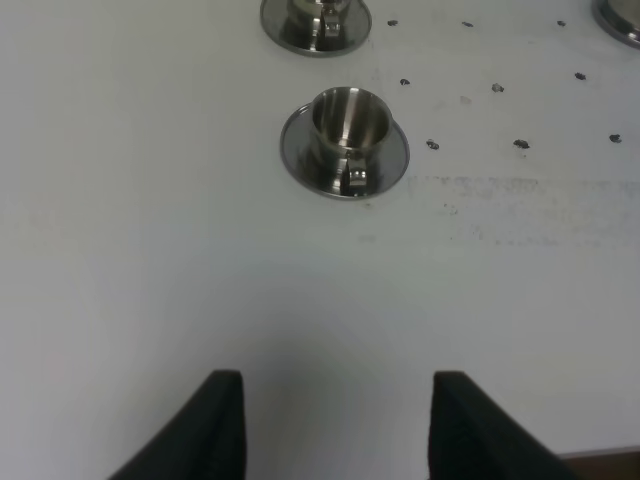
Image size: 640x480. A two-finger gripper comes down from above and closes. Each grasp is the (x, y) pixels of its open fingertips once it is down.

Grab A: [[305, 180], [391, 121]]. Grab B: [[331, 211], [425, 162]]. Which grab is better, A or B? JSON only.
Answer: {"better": "A", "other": "slips"}

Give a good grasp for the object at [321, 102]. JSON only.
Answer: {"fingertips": [[283, 163], [408, 170]]}

